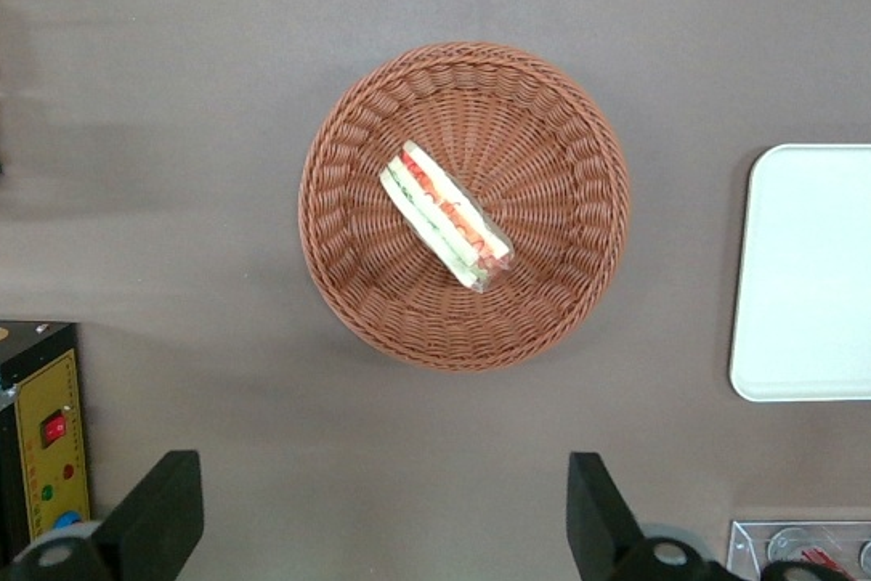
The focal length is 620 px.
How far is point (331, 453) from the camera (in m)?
0.653
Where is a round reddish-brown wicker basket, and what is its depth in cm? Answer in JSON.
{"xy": [352, 286], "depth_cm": 58.4}
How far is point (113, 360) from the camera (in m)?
0.624
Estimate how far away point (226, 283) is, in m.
0.611
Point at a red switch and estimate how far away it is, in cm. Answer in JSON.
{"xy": [56, 427], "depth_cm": 57.4}
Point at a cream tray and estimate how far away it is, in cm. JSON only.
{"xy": [849, 272], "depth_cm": 62.8}
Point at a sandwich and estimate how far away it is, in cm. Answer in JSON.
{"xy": [445, 214], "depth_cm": 51.0}
